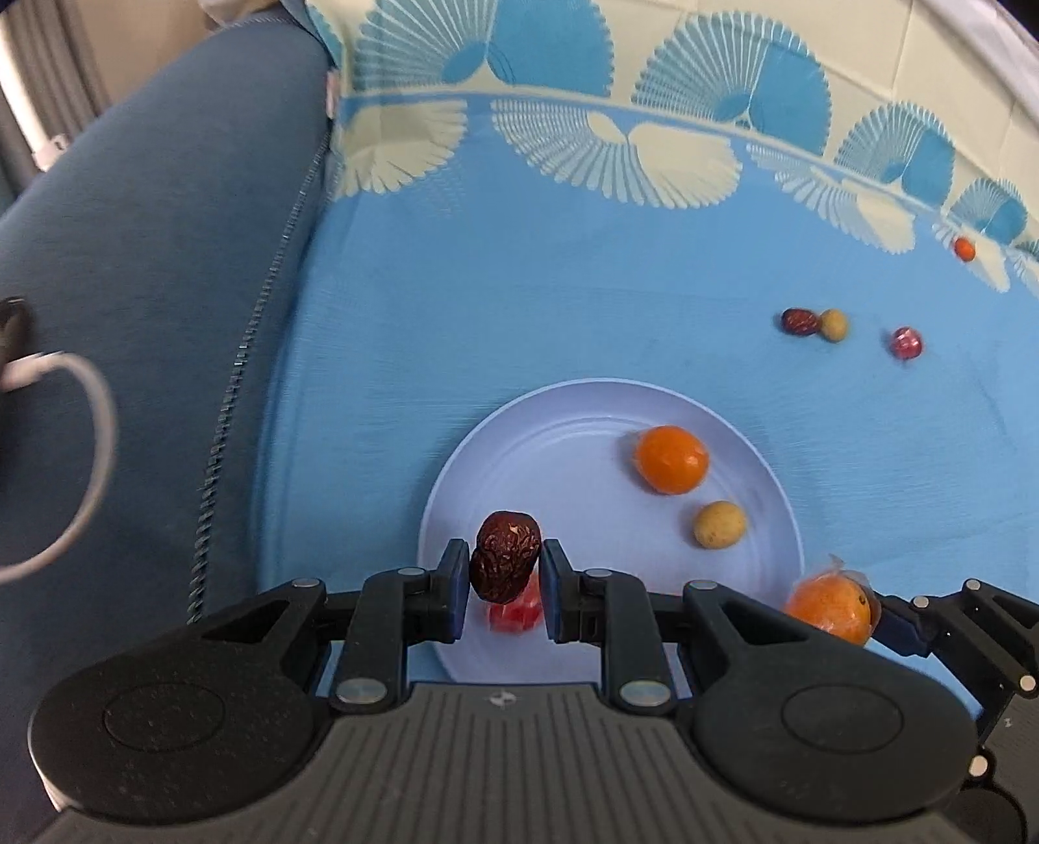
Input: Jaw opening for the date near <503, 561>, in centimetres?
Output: 1.8 cm.
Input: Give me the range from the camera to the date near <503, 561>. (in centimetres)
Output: 13.6 cm.
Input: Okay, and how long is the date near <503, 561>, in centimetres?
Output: 2.9 cm.
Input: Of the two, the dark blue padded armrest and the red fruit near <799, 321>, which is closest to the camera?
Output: The dark blue padded armrest.
